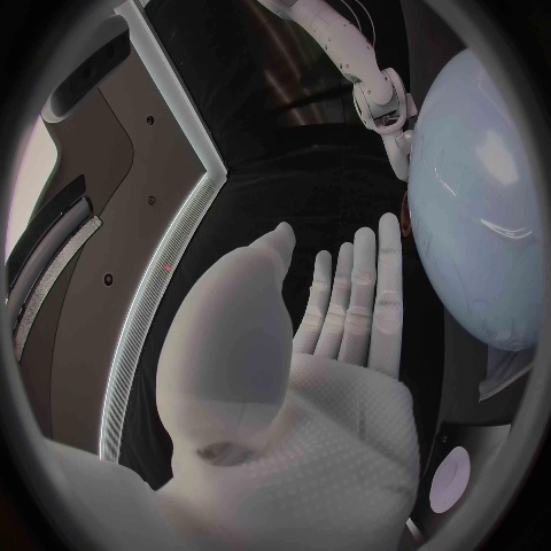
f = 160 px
* **distance camera to pixel (x=183, y=212):** 1193 millimeters
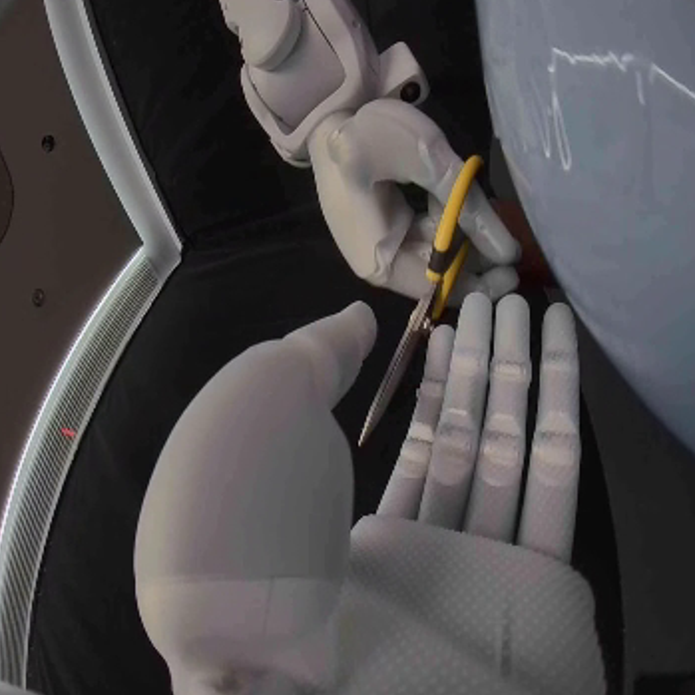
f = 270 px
* **distance camera to pixel (x=166, y=178):** 1187 millimeters
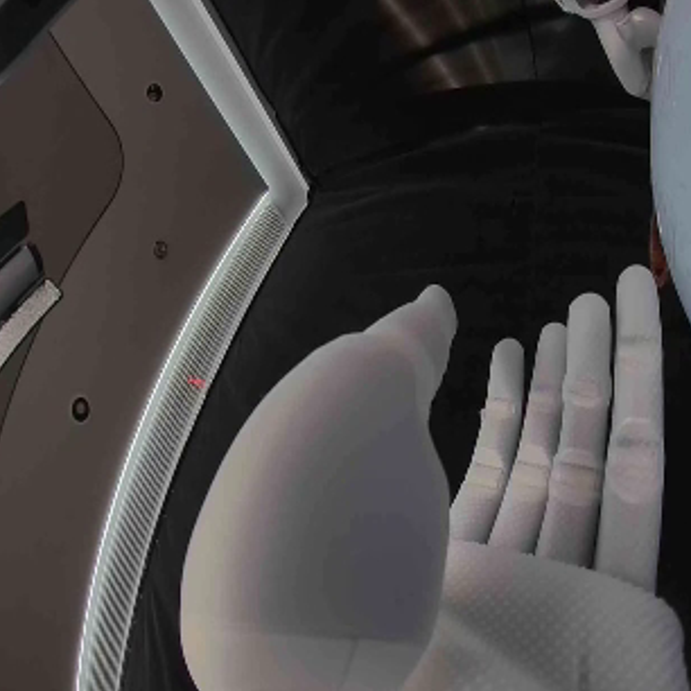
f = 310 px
* **distance camera to pixel (x=181, y=351):** 1255 millimeters
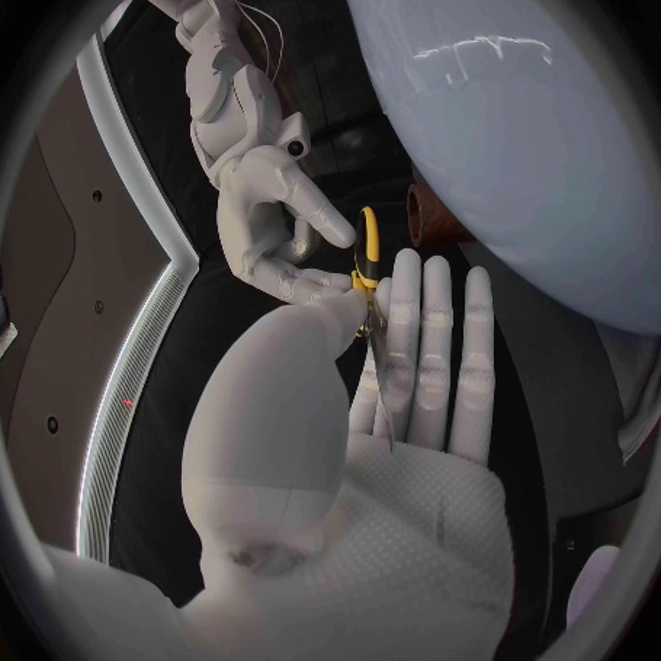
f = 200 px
* **distance camera to pixel (x=215, y=292):** 1132 millimeters
